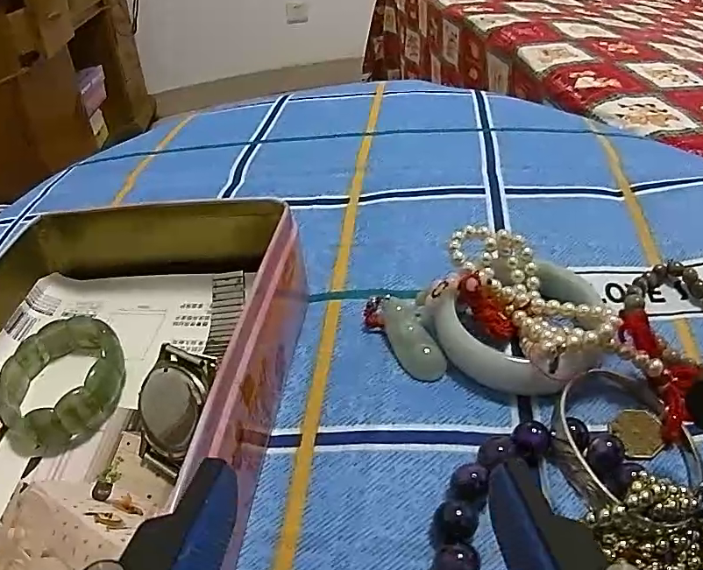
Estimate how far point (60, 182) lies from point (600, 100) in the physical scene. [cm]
approx. 47.7 cm

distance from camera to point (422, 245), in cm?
approx. 26.4 cm

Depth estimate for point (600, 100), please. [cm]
approx. 46.1 cm

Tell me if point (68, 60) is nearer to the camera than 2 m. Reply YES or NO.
YES

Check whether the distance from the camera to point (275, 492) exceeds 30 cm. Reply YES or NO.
NO

